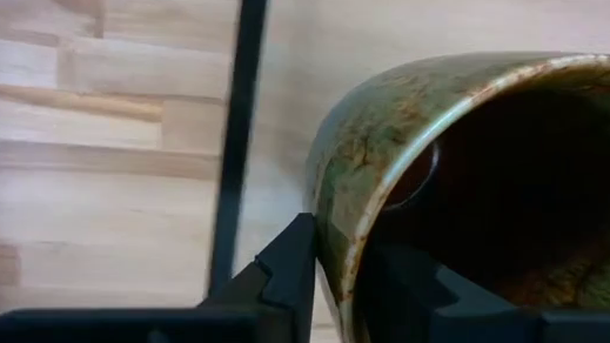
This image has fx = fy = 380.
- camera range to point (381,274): 7.6 cm
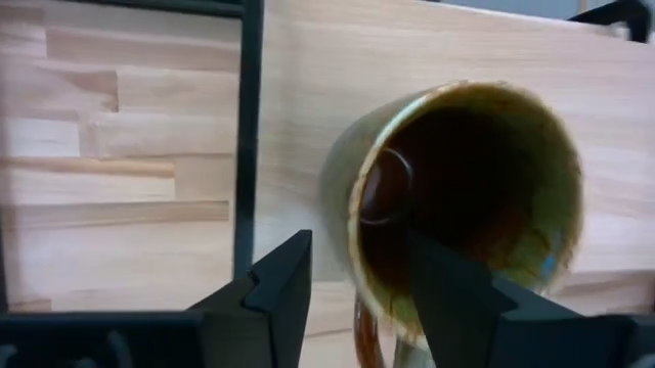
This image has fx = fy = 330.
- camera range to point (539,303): 6.1 cm
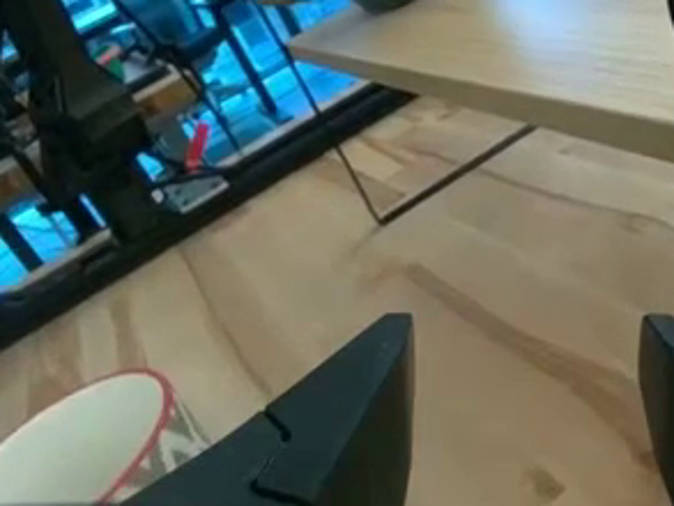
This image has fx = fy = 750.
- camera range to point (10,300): 73.7 cm
